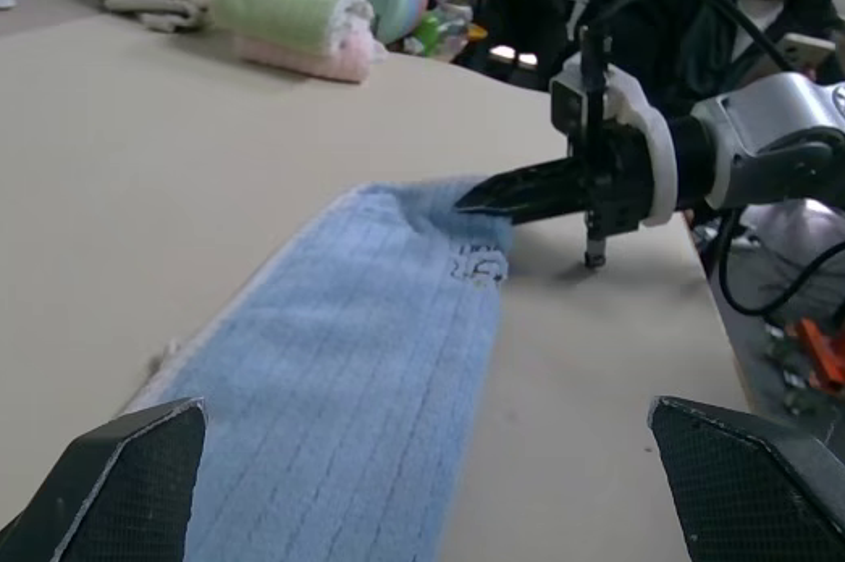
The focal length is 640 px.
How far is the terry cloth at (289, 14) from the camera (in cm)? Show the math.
Real span ~ 15.2 cm
Edge pixels: (212, 14), (372, 14)
Span in the image = 372 - 212 = 160 px
Depth = focal length * real span / span in the image = 640 * 15.2 / 160 = 60.8 cm
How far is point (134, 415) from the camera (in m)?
0.09
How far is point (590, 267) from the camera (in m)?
0.39
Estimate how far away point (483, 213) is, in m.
0.37
